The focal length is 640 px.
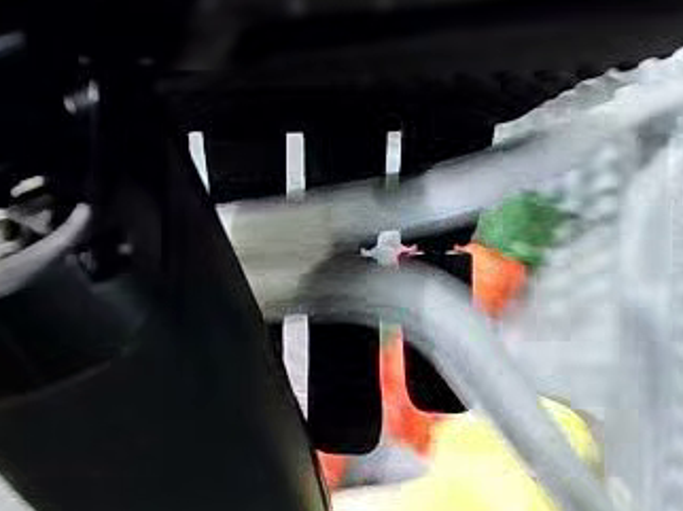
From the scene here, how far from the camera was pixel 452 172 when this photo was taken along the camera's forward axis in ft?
0.319

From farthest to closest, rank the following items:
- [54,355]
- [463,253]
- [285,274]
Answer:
[463,253] > [285,274] > [54,355]

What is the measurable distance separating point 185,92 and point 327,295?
41 millimetres

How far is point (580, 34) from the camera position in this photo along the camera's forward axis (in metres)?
0.057

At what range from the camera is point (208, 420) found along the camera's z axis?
0.062 meters

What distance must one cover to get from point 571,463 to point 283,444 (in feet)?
0.217

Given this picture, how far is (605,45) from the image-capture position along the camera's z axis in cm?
5.8

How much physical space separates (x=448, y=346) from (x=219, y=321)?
4.6cm

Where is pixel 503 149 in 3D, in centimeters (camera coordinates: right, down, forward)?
(2.5, -1.6, 10.2)

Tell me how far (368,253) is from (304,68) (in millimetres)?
46

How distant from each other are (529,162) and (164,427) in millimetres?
71

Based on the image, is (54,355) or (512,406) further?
(512,406)

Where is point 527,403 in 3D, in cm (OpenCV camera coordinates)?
(3.1, 2.5, 10.7)

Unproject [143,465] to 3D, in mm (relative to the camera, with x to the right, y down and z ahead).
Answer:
(-20, 21, 62)

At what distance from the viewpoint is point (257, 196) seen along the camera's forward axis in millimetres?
109

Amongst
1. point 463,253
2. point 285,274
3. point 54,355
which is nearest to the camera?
point 54,355

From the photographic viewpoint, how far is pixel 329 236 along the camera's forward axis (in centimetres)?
9.6

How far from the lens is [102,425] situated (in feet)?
0.191

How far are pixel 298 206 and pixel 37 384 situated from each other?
0.166ft

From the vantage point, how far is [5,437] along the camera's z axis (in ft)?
0.190

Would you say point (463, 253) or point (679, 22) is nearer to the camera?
point (679, 22)

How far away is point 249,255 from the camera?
0.094 meters

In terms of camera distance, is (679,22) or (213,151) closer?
(679,22)
